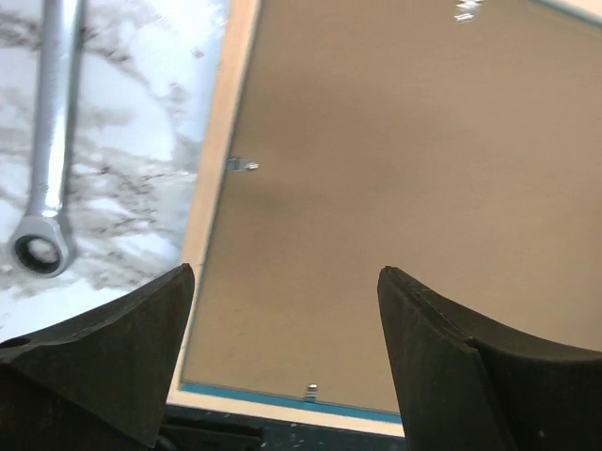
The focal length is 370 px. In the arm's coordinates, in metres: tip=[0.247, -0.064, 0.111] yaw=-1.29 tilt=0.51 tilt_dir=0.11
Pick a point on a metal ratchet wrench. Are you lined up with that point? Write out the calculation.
Metal ratchet wrench: pixel (42, 225)
Spot straight below the gripper: (280, 203)
Error right in the picture: about -0.148 m
Error up in the picture: about -0.006 m
Picture right, in the arm's axes = (cos(yaw), sin(yaw)) = (cos(-1.29), sin(-1.29)) = (0.277, -0.961)
Picture up, in the arm's axes = (-sin(yaw), cos(yaw)) = (0.961, 0.277)
Move = error right * picture right + error up * picture up = -0.148 * (0.277, -0.961) + (-0.006) * (0.961, 0.277) = (-0.047, 0.141) m
Target = tip + move = (0.247, -0.064) + (-0.047, 0.141) = (0.200, 0.077) m
Distance to move = sqrt((-0.047)^2 + 0.141^2) = 0.149 m
Lined up (within 0.02 m)? 0.149 >= 0.02, so no
